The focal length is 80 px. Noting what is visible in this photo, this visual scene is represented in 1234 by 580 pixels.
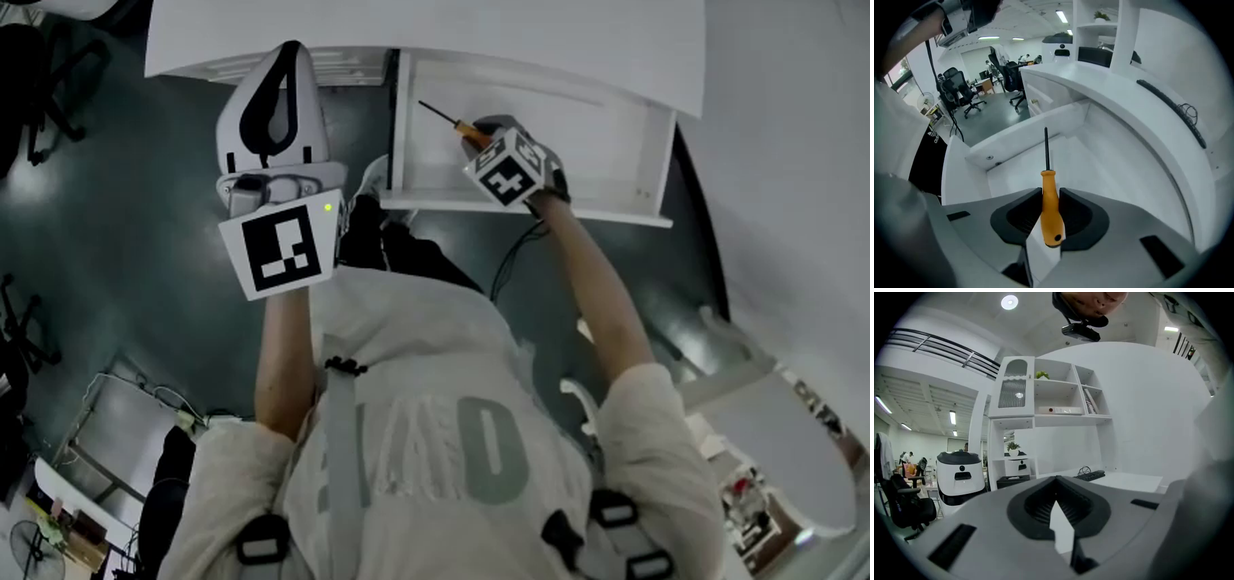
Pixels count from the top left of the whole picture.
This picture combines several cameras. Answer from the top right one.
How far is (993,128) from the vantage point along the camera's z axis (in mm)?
1164

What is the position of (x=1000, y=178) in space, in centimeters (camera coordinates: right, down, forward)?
(-10.4, 6.3, 14.5)

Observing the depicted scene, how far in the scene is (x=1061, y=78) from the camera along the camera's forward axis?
0.159 m

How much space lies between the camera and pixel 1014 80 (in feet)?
3.421

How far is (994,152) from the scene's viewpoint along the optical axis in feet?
0.442

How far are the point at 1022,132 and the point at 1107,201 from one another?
0.496 ft

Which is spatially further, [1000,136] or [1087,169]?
[1087,169]

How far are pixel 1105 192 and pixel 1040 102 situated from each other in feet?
1.215

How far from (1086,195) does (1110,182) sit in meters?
0.108

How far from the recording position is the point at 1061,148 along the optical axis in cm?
18.5

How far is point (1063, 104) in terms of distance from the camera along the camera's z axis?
0.214 m

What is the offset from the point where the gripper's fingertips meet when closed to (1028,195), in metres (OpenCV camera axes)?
(-0.019, -0.001, -0.026)

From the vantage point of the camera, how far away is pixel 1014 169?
0.156 metres

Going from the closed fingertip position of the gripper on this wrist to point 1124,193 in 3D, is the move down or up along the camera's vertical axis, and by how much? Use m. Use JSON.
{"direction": "down", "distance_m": 0.048}

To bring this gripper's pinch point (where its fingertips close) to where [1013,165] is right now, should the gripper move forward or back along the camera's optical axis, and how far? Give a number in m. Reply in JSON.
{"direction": "forward", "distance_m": 0.054}

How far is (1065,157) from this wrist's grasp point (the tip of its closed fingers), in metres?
0.081

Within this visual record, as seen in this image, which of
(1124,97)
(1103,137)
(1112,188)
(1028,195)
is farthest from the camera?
(1103,137)

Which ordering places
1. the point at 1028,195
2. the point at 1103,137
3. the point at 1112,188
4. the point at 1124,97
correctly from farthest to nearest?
the point at 1103,137
the point at 1112,188
the point at 1124,97
the point at 1028,195

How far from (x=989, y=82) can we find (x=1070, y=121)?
3.271m

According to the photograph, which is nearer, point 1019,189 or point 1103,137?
point 1019,189

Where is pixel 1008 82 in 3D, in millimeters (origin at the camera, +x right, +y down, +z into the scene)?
(-732, -1023, 1077)

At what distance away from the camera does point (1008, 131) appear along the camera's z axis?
0.129 meters

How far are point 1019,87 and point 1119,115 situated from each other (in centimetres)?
160.4

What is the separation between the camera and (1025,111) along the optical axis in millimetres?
1356

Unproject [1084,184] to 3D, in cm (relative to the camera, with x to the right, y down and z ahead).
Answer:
(5.8, 7.2, 14.5)

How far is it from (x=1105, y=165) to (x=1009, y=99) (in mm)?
2165

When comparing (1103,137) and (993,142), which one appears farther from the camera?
(1103,137)
